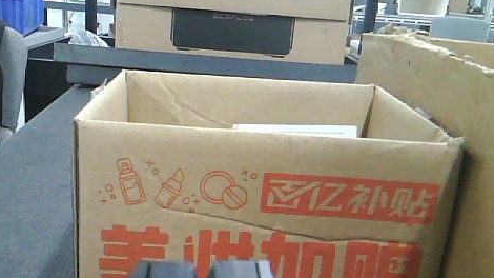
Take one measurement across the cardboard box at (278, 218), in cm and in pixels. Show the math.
True span: about 21.1 cm
Edges: (75, 176), (442, 252)
Apparent span = sqrt((442 - 75)^2 + (252 - 176)^2) = 375 px
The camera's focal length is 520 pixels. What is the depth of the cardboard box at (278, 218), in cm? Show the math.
Distance from the camera = focal length * true span / apparent span = 520 * 21.1 / 375 = 29.3 cm
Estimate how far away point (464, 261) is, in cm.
28.5
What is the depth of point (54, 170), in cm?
62.8
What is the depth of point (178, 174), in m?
0.286
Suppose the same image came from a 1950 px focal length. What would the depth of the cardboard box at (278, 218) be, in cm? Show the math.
Distance from the camera = focal length * true span / apparent span = 1950 * 21.1 / 375 = 109.7 cm
